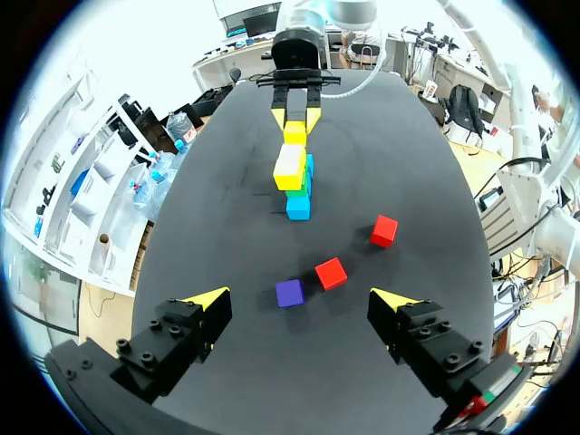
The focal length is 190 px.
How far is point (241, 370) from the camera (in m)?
0.201
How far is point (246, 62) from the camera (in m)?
2.254
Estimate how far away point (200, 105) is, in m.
1.906
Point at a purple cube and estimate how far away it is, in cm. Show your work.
Location: (288, 293)
Edge pixels: (276, 296), (303, 290)
Size in the image = √((303 − 276)² + (296 − 290)²) = 28 px
Actual size ≈ 3.3 cm
Depth = focal length × actual size / size in the image = 190 × 3.3 / 28 = 22.4 cm
